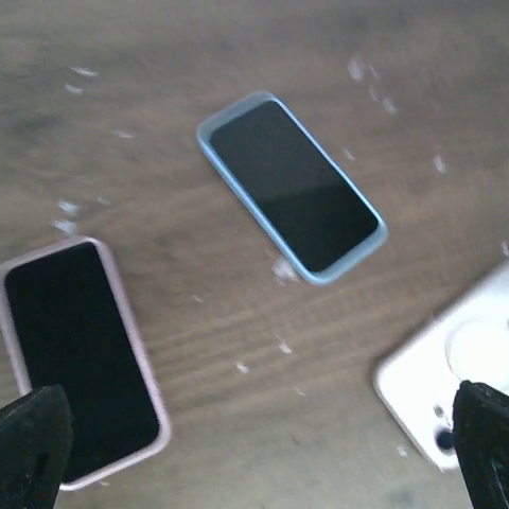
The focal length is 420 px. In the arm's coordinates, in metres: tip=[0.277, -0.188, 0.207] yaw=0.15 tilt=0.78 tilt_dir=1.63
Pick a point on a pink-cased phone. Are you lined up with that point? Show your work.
Pink-cased phone: at (3, 269)
Where the gripper would land if it went straight down: (236, 407)
Offset right in the picture ~ -0.161 m
Offset up in the picture ~ 0.089 m
Picture right, in the arm's axes = (cos(yaw), sin(yaw)) = (cos(0.15), sin(0.15)) = (0.989, 0.149)
Picture up, in the arm's axes = (-sin(yaw), cos(yaw)) = (-0.149, 0.989)
Move = offset right * picture right + offset up * picture up = -0.161 * (0.989, 0.149) + 0.089 * (-0.149, 0.989) = (-0.172, 0.064) m
Target = tip + move = (0.277, -0.188) + (-0.172, 0.064) = (0.105, -0.124) m
Length of the move = sqrt((-0.172)**2 + 0.064**2) = 0.184 m
Lined up (within 0.02 m)? 0.184 >= 0.02, so no
